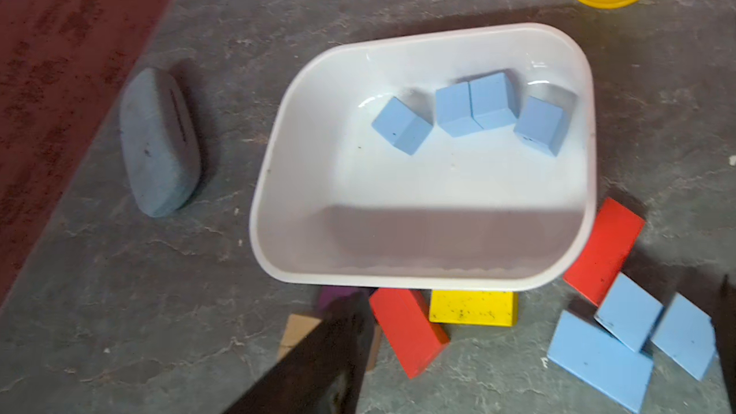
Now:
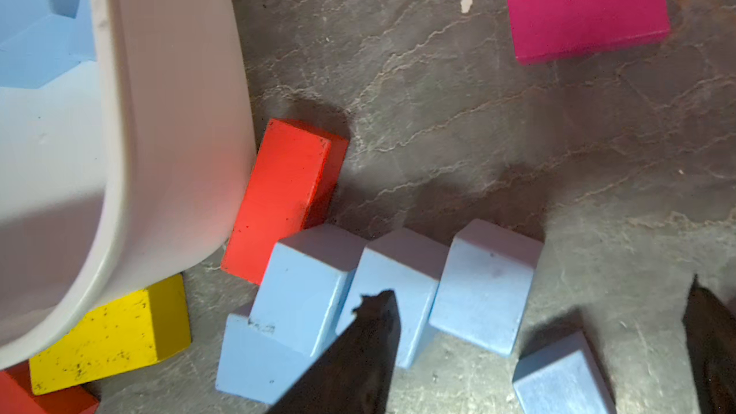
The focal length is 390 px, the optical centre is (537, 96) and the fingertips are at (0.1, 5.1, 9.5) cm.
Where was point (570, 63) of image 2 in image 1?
out of view
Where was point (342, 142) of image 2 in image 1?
[642, 223]
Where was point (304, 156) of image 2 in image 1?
[627, 225]
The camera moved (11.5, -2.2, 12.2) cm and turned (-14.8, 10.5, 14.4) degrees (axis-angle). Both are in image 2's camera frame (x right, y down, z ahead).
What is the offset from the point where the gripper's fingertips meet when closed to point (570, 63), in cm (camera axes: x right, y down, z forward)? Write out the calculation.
Match in image 1: out of view, so can't triangulate
Estimated depth ≈ 16.4 cm
Right of the camera = (x - centre x) · depth / focal length = (570 - 537) · 16.4 / 390 = 1.4 cm
Down from the camera = (y - centre y) · depth / focal length = (63 - 96) · 16.4 / 390 = -1.4 cm
Offset = (right, down, depth) - fingertips = (1.4, -1.4, 16.4) - (0.1, 5.1, 9.5) = (1.3, -6.5, 6.9) cm
Would closing now pinch that exact spot? no
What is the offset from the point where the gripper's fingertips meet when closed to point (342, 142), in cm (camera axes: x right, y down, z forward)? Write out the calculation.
Match in image 1: (642, 223)
Lens distortion: small
Without the rotation = (642, 223) rotated by (14.8, -10.5, -14.4) degrees = (580, 97)
Shift in x = 580 - 342 = 238 px
Pixels from centre = 580 - 537 = 43 px
Depth = (focal length · move right - pixels from centre · move ahead) / shift = (390 · 11.5 - 43 · 12.2) / 238 = (4485 - 524.6) / 238 = 3960.4 / 238 = 16.6 cm
Right of the camera = (x - centre x) · depth / focal length = (342 - 537) · 16.6 / 390 = -8.3 cm
Down from the camera = (y - centre y) · depth / focal length = (142 - 96) · 16.6 / 390 = 2.0 cm
Offset = (right, down, depth) - fingertips = (-8.3, 2.0, 16.6) - (0.1, 5.1, 9.5) = (-8.4, -3.1, 7.1) cm
Would closing now pinch that exact spot? no
